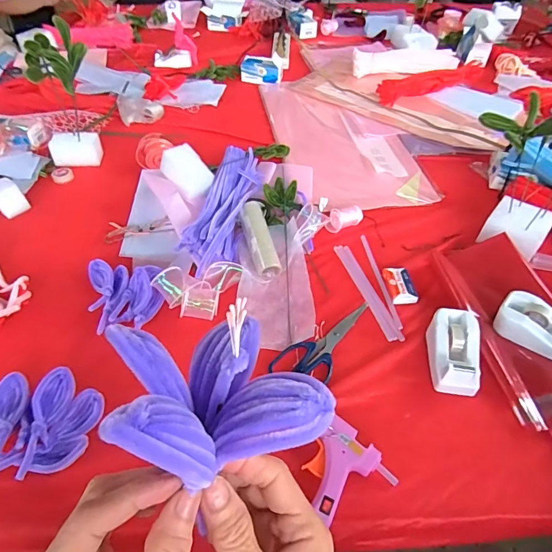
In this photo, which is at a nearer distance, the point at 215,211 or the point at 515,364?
the point at 515,364

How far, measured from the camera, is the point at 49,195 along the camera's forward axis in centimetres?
75.9

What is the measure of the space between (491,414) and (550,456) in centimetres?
6.6

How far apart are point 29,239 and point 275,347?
48.1cm

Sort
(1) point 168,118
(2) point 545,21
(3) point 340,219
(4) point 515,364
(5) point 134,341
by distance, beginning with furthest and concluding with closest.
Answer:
(2) point 545,21 → (1) point 168,118 → (3) point 340,219 → (4) point 515,364 → (5) point 134,341

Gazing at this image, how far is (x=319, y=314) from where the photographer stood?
1.842ft

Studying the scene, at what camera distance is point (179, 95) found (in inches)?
38.92

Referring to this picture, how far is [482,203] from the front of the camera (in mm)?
726

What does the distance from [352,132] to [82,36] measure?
98.4 cm

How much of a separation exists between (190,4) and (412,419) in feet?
5.226

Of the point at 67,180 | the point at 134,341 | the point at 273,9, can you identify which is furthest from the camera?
the point at 273,9

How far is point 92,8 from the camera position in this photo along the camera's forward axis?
1.393 meters

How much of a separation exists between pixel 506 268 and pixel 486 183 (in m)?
0.266

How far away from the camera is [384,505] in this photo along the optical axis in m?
0.406

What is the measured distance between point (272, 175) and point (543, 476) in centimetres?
59.9

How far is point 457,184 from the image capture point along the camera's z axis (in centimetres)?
77.7

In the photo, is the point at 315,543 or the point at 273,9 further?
the point at 273,9

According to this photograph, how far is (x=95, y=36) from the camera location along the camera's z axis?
1.297 metres

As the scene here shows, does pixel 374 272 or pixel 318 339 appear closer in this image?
pixel 318 339

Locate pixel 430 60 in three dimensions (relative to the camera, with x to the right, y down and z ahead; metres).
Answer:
(0.423, -0.589, 1.099)

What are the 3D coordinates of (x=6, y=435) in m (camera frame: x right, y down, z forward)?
(-0.280, 0.166, 0.419)

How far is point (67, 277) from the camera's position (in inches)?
25.41

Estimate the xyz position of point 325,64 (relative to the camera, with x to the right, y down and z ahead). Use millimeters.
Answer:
(142, -615, 1169)
